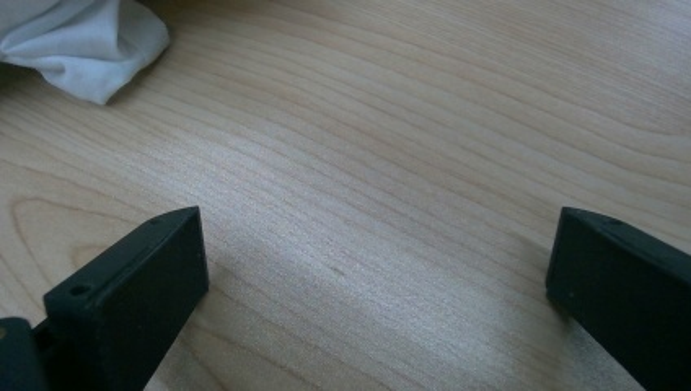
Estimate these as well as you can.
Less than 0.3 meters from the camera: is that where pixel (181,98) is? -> yes
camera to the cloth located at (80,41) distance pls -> roughly 0.115 meters
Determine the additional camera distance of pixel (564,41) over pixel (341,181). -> roughly 0.028 meters
